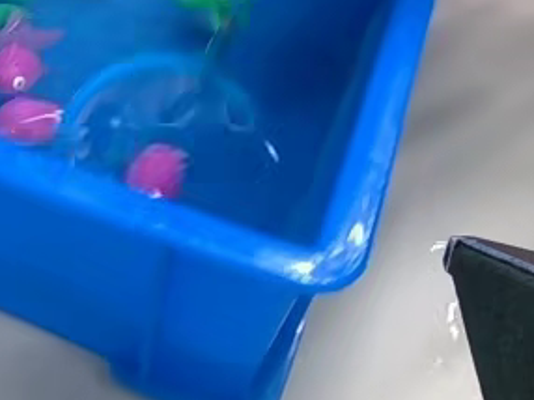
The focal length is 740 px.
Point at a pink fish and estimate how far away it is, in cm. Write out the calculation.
Position in the image: (159, 167)
Endpoints: (134, 162), (183, 179)
Apparent size = sqrt((183 - 134)**2 + (179 - 162)**2) = 52 px
Real size ~ 1.6 cm
Depth = focal length * real size / apparent size = 740 * 1.6 / 52 = 22.8 cm
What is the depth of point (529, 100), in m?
0.321
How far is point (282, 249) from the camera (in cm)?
14.3
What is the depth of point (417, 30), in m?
0.199
